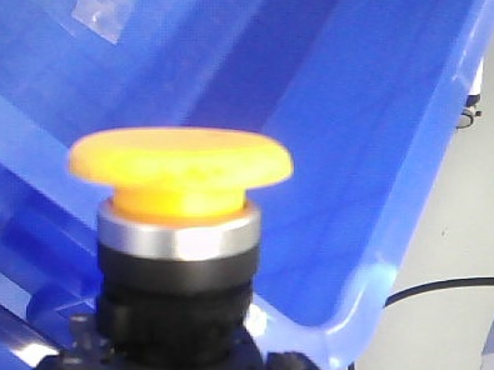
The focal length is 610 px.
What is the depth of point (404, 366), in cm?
127.3
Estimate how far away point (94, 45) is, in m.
0.36
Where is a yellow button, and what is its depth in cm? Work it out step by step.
Position in the image: (170, 174)
Edges: (74, 175), (290, 175)
Apparent span = 290 - 74 = 216 px
Physical span ≈ 3.4 cm
Depth = focal length * physical span / apparent span = 610 * 3.4 / 216 = 9.6 cm
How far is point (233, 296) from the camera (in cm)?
10.4
